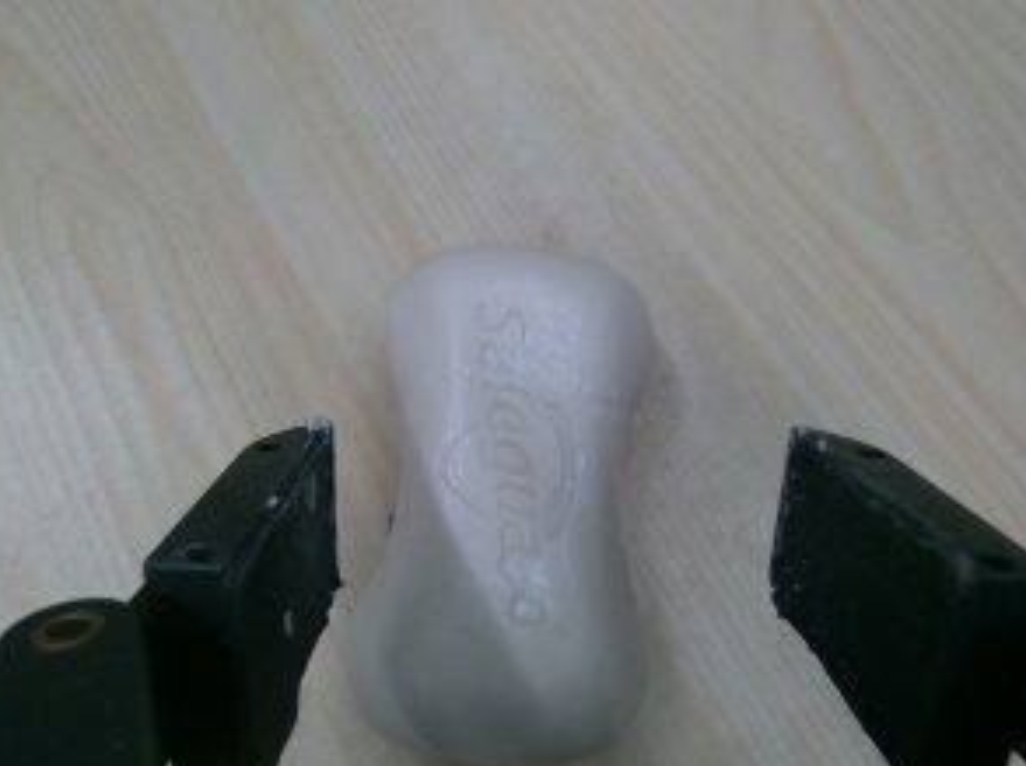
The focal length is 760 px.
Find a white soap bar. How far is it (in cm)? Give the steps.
Location: (495, 662)
Edges: (487, 764), (545, 257)
Apparent size = sqrt((545 - 487)^2 + (764 - 257)^2) = 510 px
Real size ≈ 9.0 cm
Depth = focal length * real size / apparent size = 760 * 9.0 / 510 = 13.4 cm
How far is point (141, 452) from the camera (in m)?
0.156
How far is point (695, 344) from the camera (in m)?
0.171
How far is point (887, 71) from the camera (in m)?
0.195
